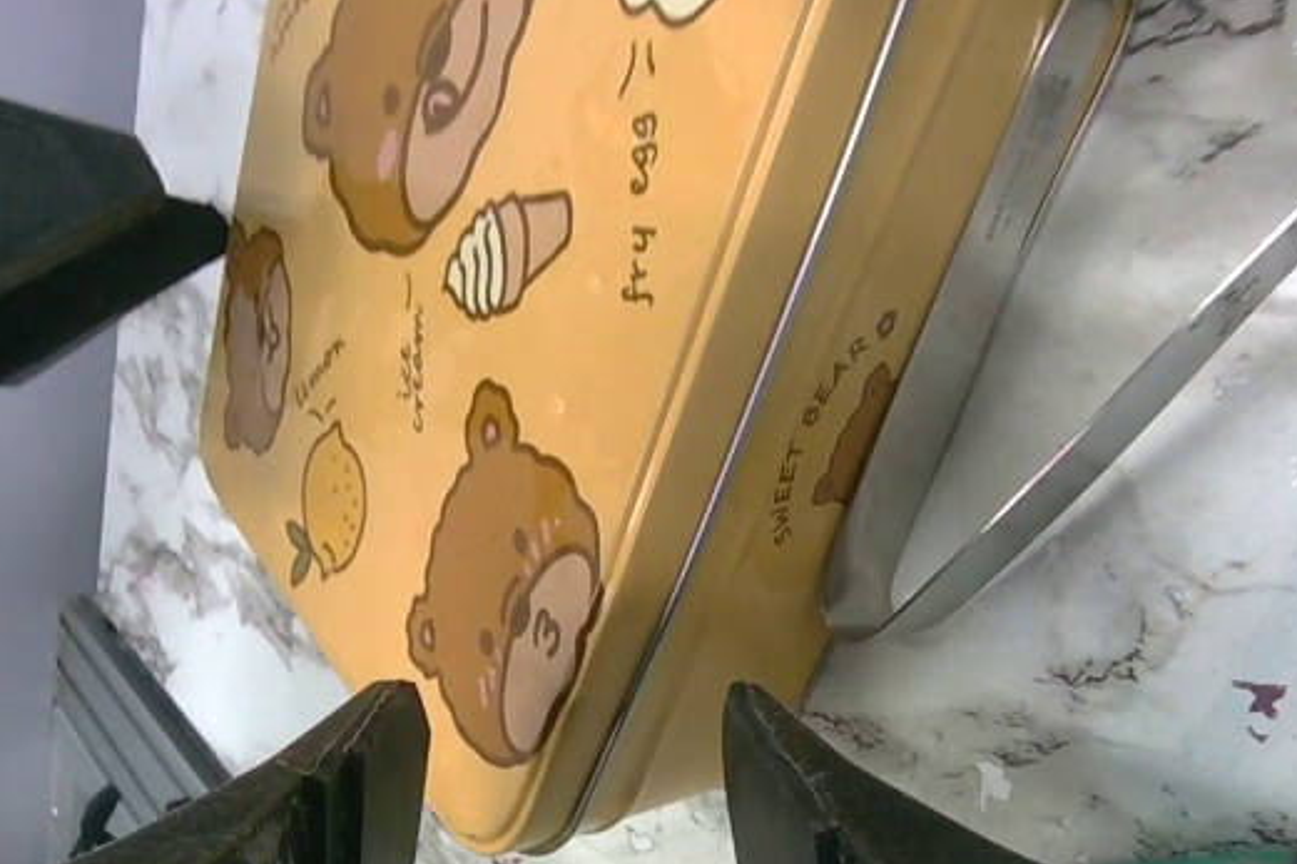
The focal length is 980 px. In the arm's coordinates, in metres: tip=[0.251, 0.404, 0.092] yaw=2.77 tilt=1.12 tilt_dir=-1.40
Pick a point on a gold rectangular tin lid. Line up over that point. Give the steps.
Gold rectangular tin lid: pixel (499, 163)
Where the gripper would land: (631, 699)
Gap right in the picture ≈ -0.021 m
Gap up in the picture ≈ 0.092 m
Picture right, in the arm's axes = (cos(yaw), sin(yaw)) = (cos(2.77), sin(2.77)) = (-0.932, 0.363)
Picture up, in the arm's axes = (-sin(yaw), cos(yaw)) = (-0.363, -0.932)
Move = gap right × picture right + gap up × picture up = -0.021 × (-0.932, 0.363) + 0.092 × (-0.363, -0.932) = (-0.014, -0.093) m
Goal = tip + move = (0.251, 0.404) + (-0.014, -0.093) = (0.237, 0.311) m
Length of the move = √((-0.014)² + (-0.093)²) = 0.094 m
Lined up to begin with (within 0.02 m)? 0.094 ≥ 0.02, so no
